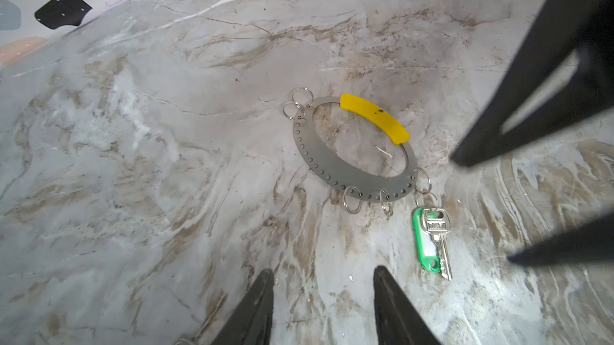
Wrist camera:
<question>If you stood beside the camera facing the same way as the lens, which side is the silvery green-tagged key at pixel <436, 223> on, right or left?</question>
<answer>Right.</answer>
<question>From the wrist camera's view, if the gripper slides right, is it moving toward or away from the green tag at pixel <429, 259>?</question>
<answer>Toward.</answer>
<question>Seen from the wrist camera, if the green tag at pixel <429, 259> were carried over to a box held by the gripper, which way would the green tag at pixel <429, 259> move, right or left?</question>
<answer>Left.</answer>
